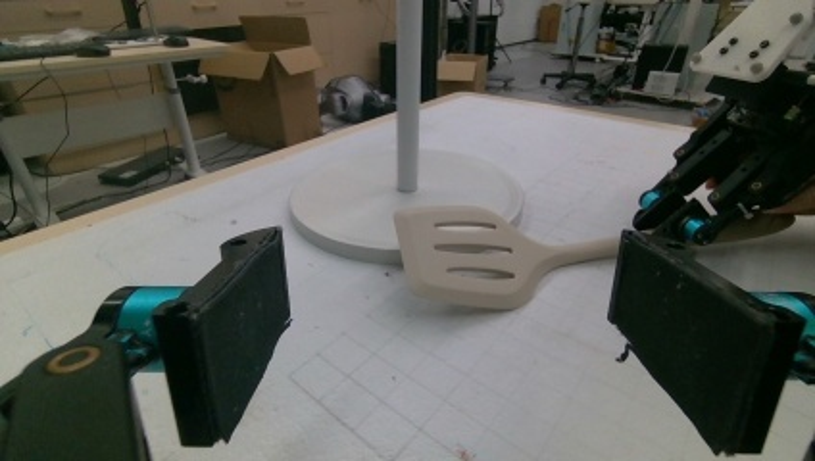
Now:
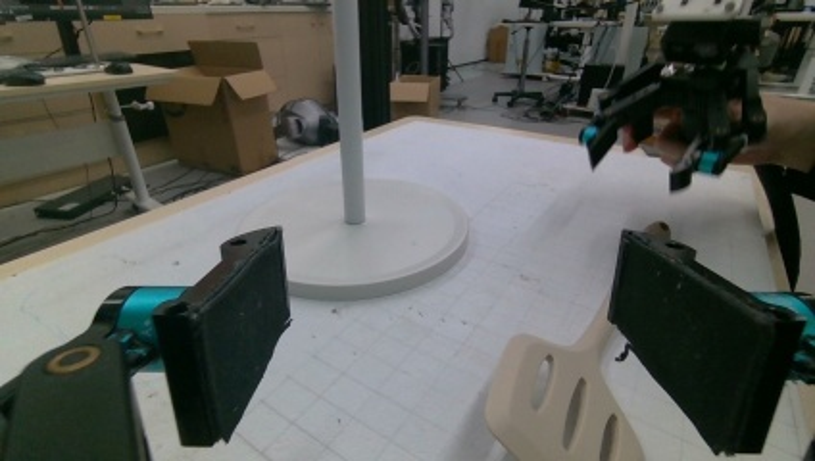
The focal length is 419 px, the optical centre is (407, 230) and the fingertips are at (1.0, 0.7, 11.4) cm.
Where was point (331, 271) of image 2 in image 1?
[384, 236]
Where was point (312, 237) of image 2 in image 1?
[364, 203]
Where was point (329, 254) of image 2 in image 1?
[381, 220]
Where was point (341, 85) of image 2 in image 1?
[401, 59]
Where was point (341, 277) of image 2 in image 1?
[393, 242]
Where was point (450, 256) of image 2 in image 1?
[505, 227]
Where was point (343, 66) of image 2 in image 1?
[404, 41]
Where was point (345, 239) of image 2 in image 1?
[396, 206]
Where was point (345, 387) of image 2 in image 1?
[398, 346]
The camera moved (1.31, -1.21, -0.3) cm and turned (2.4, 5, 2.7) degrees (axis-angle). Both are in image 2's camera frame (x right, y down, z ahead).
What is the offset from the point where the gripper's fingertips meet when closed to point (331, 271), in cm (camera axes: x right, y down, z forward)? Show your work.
In image 1: (384, 236)
Lens distortion: small
Corrected for the turn = (384, 236) rotated by (-2.4, -5, -2.7) degrees = (348, 256)
Shift in x = 348 − 331 = 17 px
Pixels from centre = 348 − 407 = -59 px
Depth = (focal length × move right − pixels from centre × move ahead) / shift = (419 × 1.31 − (-59) × (-0.3)) / 17 = (548.89 − 17.7) / 17 = 531.19 / 17 = 31.2 cm
Right of the camera = (x − centre x) × depth / focal length = (331 − 407) × 31.2 / 419 = -5.7 cm
Down from the camera = (y − centre y) × depth / focal length = (271 − 230) × 31.2 / 419 = 3.1 cm
From the fingertips = (right, down, depth) − fingertips = (-5.7, 3.1, 31.2) − (1.0, 0.7, 11.4) = (-6.7, 2.4, 19.8) cm
Between the fingers? no
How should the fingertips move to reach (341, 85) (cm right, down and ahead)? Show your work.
In image 1: (401, 59)
Lens distortion: small
Corrected for the turn = (401, 59) rotated by (-2.4, -5, -2.7) degrees = (357, 80)
Shift in x = 357 − 341 = 16 px
Pixels from centre = 357 − 407 = -50 px
Depth = (focal length × move right − pixels from centre × move ahead) / shift = (419 × 1.31 − (-50) × (-0.3)) / 16 = (548.89 − 15) / 16 = 533.89 / 16 = 33.4 cm
Right of the camera = (x − centre x) × depth / focal length = (341 − 407) × 33.4 / 419 = -5.3 cm
Down from the camera = (y − centre y) × depth / focal length = (85 − 230) × 33.4 / 419 = -11.6 cm
From the fingertips = (right, down, depth) − fingertips = (-5.3, -11.6, 33.4) − (1.0, 0.7, 11.4) = (-6.3, -12.3, 22.0) cm
Between the fingers? no
